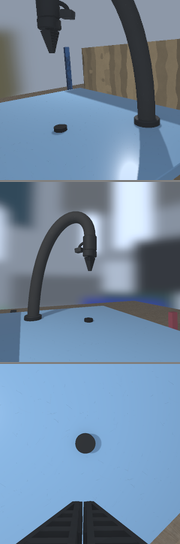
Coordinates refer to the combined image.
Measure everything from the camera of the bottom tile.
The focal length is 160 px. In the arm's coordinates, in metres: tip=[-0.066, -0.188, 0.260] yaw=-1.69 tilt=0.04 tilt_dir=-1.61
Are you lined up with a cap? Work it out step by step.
Cap: pixel (85, 443)
Where the gripper would land: (80, 447)
Offset right in the picture: about 0.012 m
Offset up in the picture: about 0.008 m
Picture right, in the arm's axes = (cos(yaw), sin(yaw)) = (cos(-1.69), sin(-1.69)) = (-0.119, -0.993)
Picture up, in the arm's axes = (-sin(yaw), cos(yaw)) = (0.993, -0.119)
Move = offset right * picture right + offset up * picture up = 0.012 * (-0.119, -0.993) + 0.008 * (0.993, -0.119) = (0.007, -0.013) m
Goal = tip + move = (-0.066, -0.188) + (0.007, -0.013) = (-0.059, -0.201) m
Length of the move = sqrt(0.007^2 + (-0.013)^2) = 0.015 m
Lined up (within 0.02 m)? 0.015 < 0.02, so yes
